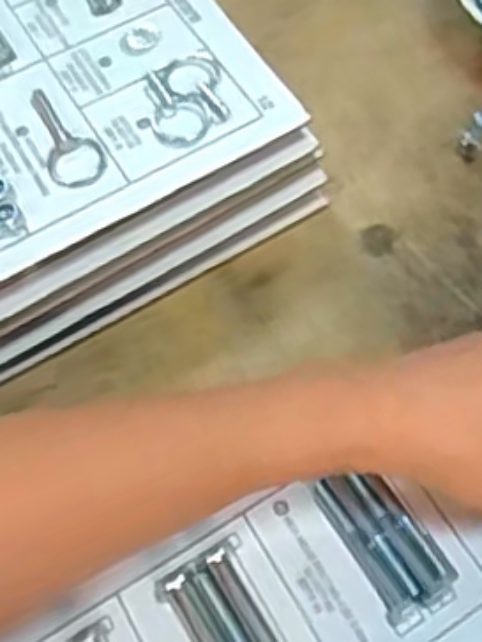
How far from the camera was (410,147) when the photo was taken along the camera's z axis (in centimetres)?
57.6

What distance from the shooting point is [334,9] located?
0.634 m

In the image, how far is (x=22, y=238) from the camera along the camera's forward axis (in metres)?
0.486

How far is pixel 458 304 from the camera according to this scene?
1.727 ft

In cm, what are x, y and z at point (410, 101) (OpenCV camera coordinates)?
(10.2, -13.3, 59.5)

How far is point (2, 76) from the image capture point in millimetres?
539

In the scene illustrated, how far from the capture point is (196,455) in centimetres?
39.8

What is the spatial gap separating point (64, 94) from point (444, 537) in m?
0.291

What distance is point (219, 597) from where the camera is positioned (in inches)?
18.05

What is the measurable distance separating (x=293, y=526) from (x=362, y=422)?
93 millimetres

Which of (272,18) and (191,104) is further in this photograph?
(272,18)

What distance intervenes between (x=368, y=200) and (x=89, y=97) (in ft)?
0.535

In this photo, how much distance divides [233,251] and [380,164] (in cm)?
10.1

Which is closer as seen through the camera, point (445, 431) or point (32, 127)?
point (445, 431)

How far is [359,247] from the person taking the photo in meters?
0.551

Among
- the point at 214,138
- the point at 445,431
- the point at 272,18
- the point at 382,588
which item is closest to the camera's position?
the point at 445,431

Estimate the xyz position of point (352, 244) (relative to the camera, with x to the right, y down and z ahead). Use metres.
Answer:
(0.061, -0.042, 0.552)

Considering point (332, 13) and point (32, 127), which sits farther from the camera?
point (332, 13)

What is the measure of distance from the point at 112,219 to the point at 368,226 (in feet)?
0.485

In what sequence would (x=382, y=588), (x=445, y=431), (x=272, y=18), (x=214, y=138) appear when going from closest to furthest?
(x=445, y=431) < (x=382, y=588) < (x=214, y=138) < (x=272, y=18)

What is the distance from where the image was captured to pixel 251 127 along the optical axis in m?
0.506

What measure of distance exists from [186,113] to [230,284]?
9.5 cm

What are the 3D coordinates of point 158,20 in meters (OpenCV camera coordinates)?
(-0.047, -0.167, 0.551)
